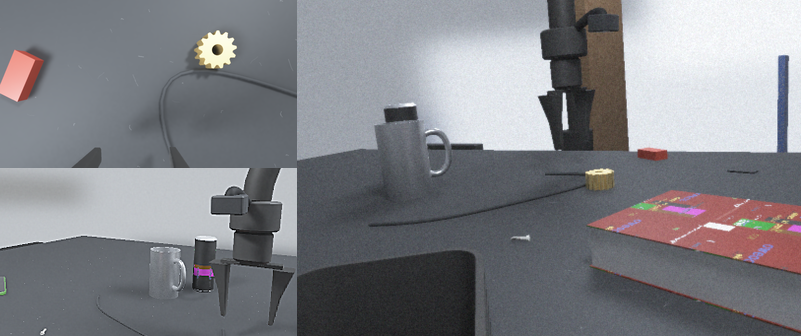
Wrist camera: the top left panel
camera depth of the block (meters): 0.198
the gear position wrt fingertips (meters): 0.090 right, 0.106 up and 0.026 forward
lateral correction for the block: left
